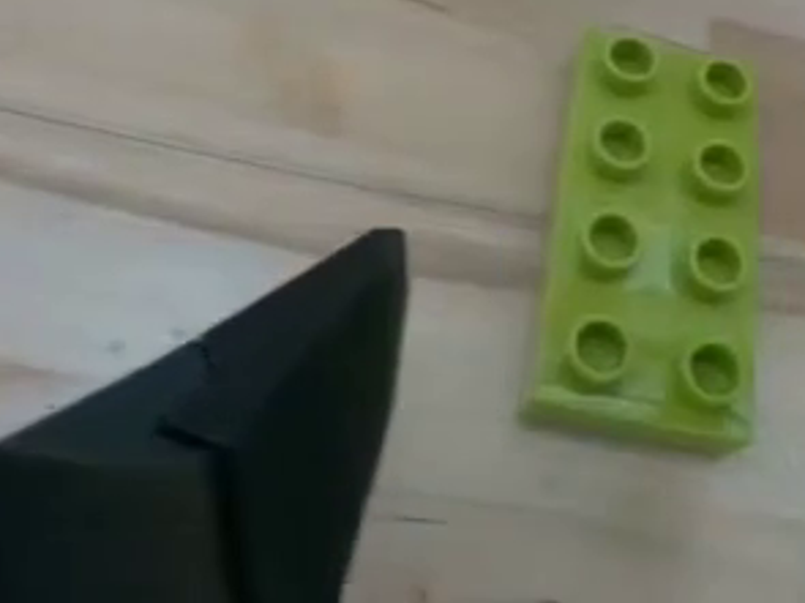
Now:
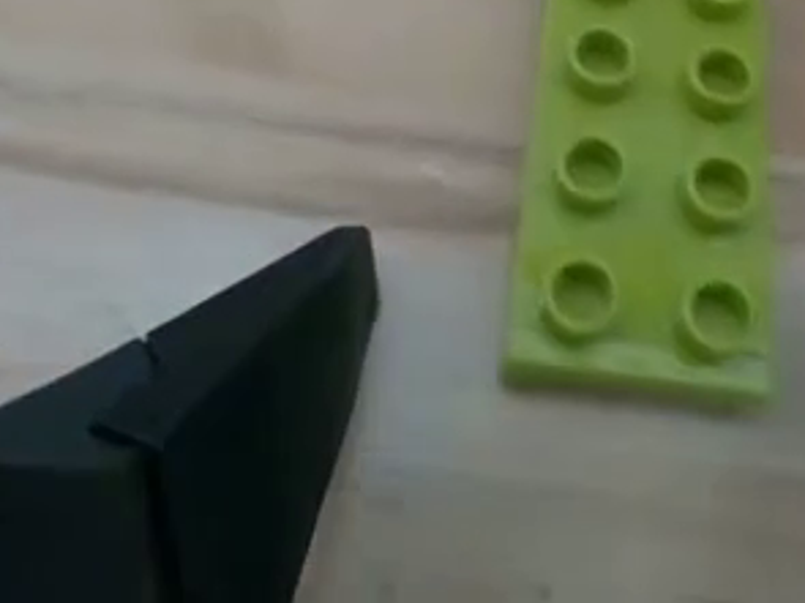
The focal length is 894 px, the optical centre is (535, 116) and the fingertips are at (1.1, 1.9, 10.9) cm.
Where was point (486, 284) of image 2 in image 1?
[513, 334]
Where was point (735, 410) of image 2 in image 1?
[723, 456]
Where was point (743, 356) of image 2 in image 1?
[732, 409]
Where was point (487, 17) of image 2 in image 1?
[519, 98]
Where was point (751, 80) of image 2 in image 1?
[745, 172]
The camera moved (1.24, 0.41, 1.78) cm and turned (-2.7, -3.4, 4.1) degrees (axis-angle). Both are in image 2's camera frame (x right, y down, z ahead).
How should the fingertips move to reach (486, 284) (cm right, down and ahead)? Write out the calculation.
Match in image 1: (513, 334)
Lens distortion: small
Corrected for the turn = (513, 334) rotated by (2.7, 3.4, -4.1) degrees = (580, 289)
Disparity in x = 580 - 486 = 94 px
Pixels from centre = 580 - 535 = 45 px
Depth = (focal length * move right - pixels from centre * move ahead) / disparity = (894 * 1.24 - 45 * 1.78) / 94 = (1108.56 - 80.1) / 94 = 1028.46 / 94 = 10.9 cm
Right of the camera = (x - centre x) * depth / focal length = (486 - 535) * 10.9 / 894 = -0.6 cm
Down from the camera = (y - centre y) * depth / focal length = (284 - 116) * 10.9 / 894 = 2.0 cm
Offset = (right, down, depth) - fingertips = (-0.6, 2.0, 10.9) - (1.1, 1.9, 10.9) = (-1.7, 0.1, 0.0) cm
If I closed now, would that point be between the fingertips? yes
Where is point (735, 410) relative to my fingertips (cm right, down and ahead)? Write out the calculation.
Match in image 1: (723, 456)
Lens distortion: small
Corrected for the turn = (723, 456) rotated by (2.7, 3.4, -4.1) degrees = (798, 397)
Disparity in x = 798 - 735 = 63 px
Pixels from centre = 798 - 535 = 263 px
Depth = (focal length * move right - pixels from centre * move ahead) / disparity = (894 * 1.24 - 263 * 1.78) / 63 = (1108.56 - 468.14) / 63 = 640.42 / 63 = 10.2 cm
Right of the camera = (x - centre x) * depth / focal length = (735 - 535) * 10.2 / 894 = 2.3 cm
Down from the camera = (y - centre y) * depth / focal length = (410 - 116) * 10.2 / 894 = 3.4 cm
Offset = (right, down, depth) - fingertips = (2.3, 3.4, 10.2) - (1.1, 1.9, 10.9) = (1.2, 1.5, -0.7) cm
If I closed now, would that point be between the fingertips? maybe
